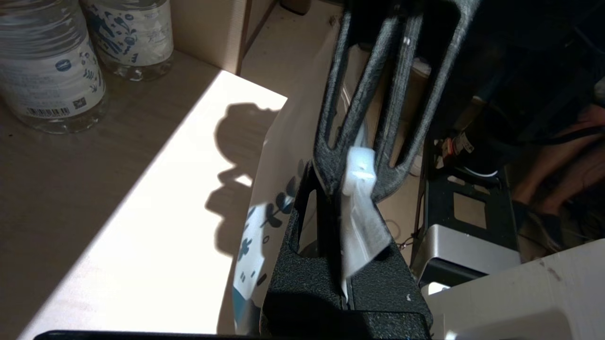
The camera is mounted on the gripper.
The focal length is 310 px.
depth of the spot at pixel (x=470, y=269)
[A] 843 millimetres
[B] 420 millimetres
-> B
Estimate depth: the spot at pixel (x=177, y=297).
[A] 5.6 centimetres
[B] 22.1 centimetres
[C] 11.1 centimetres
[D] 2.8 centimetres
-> B
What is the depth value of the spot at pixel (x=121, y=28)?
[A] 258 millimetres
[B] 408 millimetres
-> A
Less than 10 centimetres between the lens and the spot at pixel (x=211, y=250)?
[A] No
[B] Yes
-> A
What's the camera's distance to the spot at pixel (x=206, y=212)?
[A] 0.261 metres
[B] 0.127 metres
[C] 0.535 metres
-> A
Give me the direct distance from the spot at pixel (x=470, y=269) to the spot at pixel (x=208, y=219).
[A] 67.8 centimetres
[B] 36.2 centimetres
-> B
